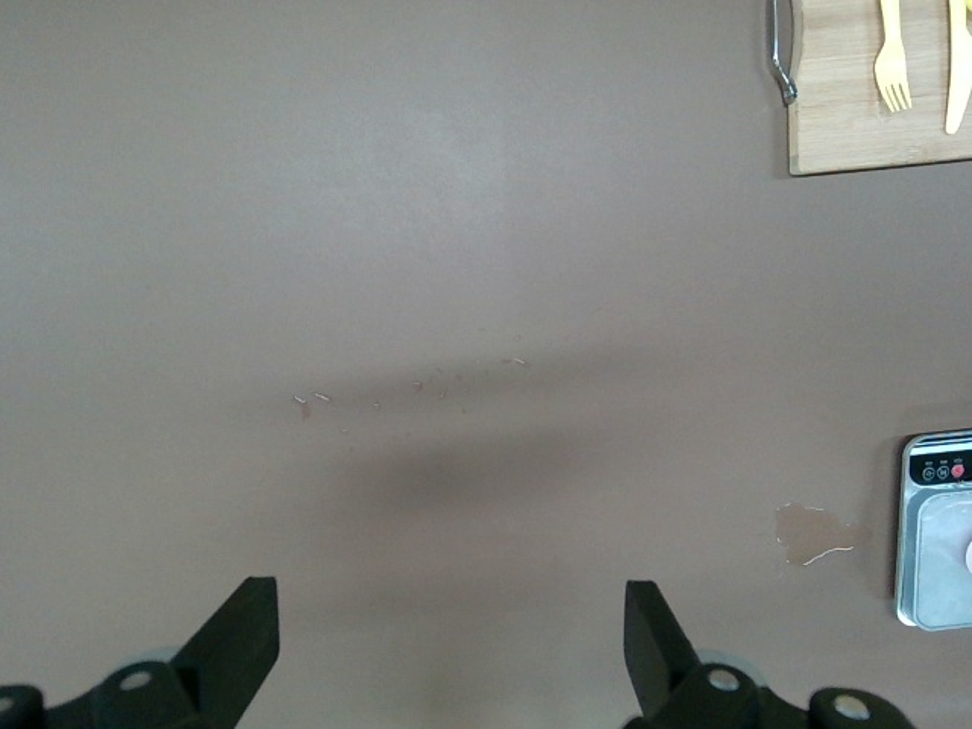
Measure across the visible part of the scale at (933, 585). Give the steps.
Actual span ≈ 19.7 cm
Opposite edges: (934, 435), (934, 629)
Apparent span = 629 − 435 = 194 px
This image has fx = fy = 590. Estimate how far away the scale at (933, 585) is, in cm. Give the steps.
Depth = focal length × actual span ÷ apparent span = 590 × 19.7 ÷ 194 = 59.9 cm
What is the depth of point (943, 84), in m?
0.514
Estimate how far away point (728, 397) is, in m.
0.560
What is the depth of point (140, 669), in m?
0.106
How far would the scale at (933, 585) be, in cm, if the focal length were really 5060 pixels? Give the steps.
Depth = focal length × actual span ÷ apparent span = 5060 × 19.7 ÷ 194 = 513.8 cm
